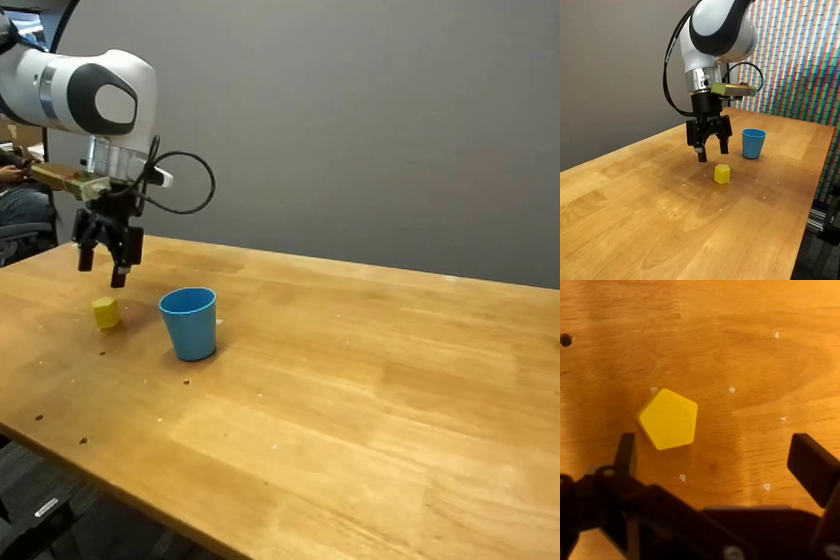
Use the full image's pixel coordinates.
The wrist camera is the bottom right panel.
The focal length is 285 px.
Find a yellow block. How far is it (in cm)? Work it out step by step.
Pixel: (669, 420)
Opposite edges: (641, 408), (694, 434)
Size in pixels = √((694 − 641)² + (434 − 408)²) = 59 px
Physical size ≈ 4.4 cm
Distance from the camera = focal length × physical size ÷ size in pixels = 285 × 4.4 ÷ 59 = 21.3 cm
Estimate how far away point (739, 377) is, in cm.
24.3
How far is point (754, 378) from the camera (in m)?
0.244
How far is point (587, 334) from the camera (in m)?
0.225
